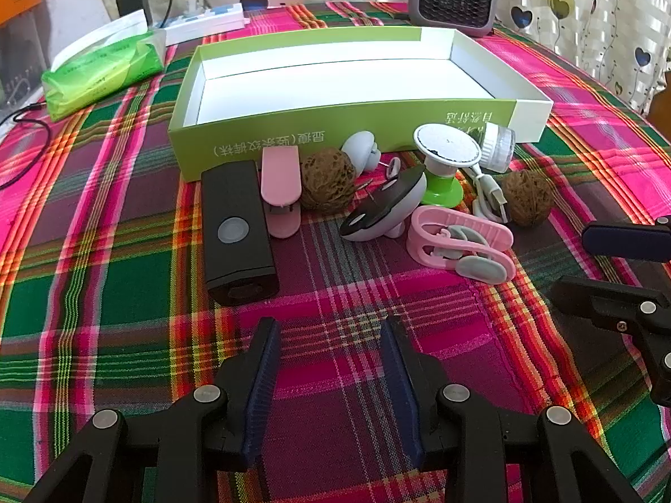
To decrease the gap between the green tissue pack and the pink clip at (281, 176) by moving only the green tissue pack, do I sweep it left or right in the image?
Right
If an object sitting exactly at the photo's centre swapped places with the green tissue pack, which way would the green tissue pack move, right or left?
Right
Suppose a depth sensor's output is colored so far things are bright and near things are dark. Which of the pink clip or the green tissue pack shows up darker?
The pink clip
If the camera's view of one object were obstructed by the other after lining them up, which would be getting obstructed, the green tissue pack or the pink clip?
The green tissue pack
